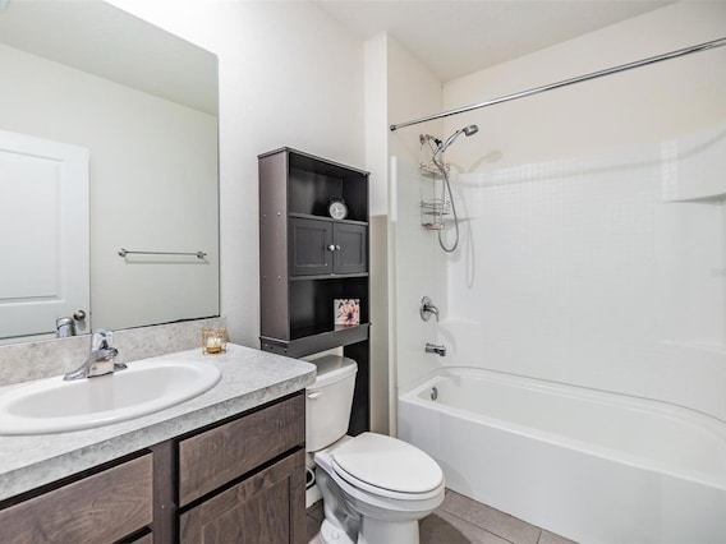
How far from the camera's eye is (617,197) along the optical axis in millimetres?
2122

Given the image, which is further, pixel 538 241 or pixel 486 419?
pixel 538 241

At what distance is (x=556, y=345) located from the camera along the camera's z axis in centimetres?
229

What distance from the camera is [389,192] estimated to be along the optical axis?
6.98 feet

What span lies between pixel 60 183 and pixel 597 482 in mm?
2240

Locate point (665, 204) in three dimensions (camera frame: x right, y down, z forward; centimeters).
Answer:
(162, -36, 201)

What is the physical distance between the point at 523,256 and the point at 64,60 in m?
2.45

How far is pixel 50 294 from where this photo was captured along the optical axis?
1.01 m

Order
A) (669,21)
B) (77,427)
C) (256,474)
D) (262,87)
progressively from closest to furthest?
(77,427), (256,474), (262,87), (669,21)

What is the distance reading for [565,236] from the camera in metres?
2.27

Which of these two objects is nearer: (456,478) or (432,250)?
(456,478)

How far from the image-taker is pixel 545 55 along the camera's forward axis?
2.40 meters

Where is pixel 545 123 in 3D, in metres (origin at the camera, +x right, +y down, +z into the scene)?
(1.19, -0.98, 2.41)

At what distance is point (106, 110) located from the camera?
44.7 inches

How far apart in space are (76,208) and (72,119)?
271 mm

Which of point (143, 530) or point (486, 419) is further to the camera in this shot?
point (486, 419)

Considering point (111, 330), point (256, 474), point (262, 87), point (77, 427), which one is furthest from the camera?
point (262, 87)

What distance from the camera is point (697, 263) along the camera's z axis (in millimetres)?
1939

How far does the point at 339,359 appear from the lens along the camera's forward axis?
1.75m

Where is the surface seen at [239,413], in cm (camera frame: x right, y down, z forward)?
(-31, 36, 90)

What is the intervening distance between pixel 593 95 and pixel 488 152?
659 millimetres

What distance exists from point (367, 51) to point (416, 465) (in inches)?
89.5

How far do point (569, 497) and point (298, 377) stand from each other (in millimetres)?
1386
